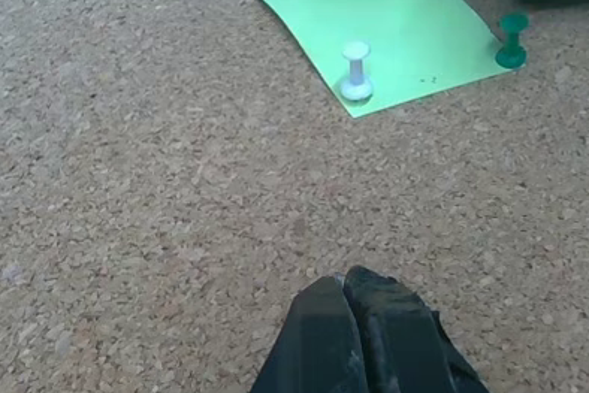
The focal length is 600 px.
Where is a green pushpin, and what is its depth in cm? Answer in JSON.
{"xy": [513, 56], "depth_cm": 15.3}
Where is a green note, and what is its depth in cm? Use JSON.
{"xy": [434, 47], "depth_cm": 16.1}
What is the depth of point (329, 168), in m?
0.131
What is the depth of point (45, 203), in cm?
12.4
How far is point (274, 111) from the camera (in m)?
0.143
